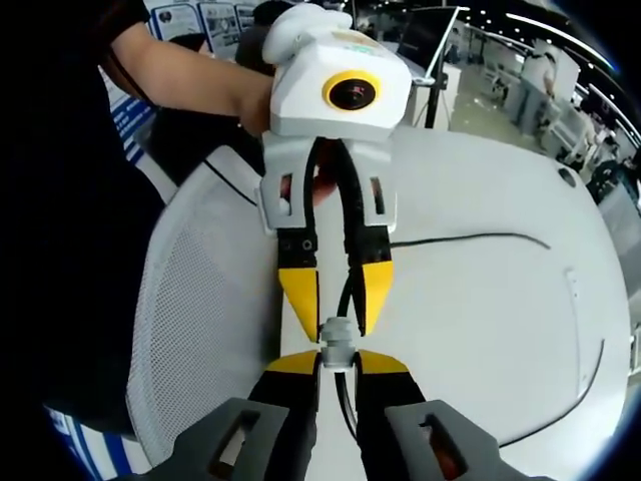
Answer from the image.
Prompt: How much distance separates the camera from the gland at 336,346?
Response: 109 millimetres.

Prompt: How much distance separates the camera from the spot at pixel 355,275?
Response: 127 millimetres.

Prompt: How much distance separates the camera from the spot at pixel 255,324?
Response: 270 millimetres.

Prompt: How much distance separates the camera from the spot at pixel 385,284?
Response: 121 millimetres.

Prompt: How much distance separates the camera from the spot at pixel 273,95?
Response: 80 millimetres.

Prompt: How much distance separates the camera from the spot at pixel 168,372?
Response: 145 millimetres.

